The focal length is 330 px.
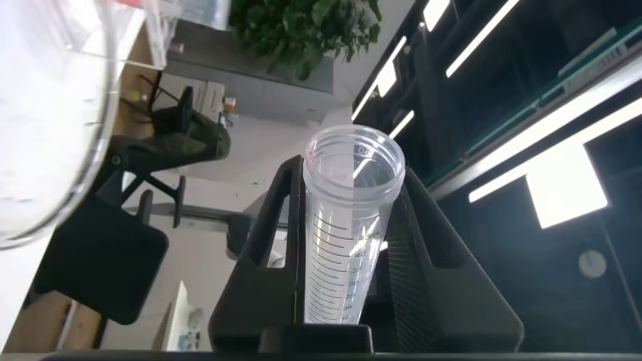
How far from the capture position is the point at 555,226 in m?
2.502

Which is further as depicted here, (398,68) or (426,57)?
(398,68)

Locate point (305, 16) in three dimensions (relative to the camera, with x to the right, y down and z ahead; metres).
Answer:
(-0.106, -1.361, 2.634)

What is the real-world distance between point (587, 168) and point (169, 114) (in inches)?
126.35

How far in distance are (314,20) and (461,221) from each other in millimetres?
2686

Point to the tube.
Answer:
(345, 231)

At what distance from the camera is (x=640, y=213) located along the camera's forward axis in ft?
7.040

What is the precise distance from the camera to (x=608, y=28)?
237.1 centimetres

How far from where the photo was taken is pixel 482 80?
353.2 cm

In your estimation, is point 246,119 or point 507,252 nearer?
point 507,252

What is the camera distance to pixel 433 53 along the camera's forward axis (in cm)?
425.0

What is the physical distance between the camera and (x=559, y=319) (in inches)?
102.55

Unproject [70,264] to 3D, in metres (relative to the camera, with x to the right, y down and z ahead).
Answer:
(-0.563, 0.182, 0.731)

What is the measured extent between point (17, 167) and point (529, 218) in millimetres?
3464

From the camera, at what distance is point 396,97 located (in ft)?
16.536

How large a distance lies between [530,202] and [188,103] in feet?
10.086

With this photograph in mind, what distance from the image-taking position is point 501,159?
300.4 cm

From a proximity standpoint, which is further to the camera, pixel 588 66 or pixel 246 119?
pixel 246 119
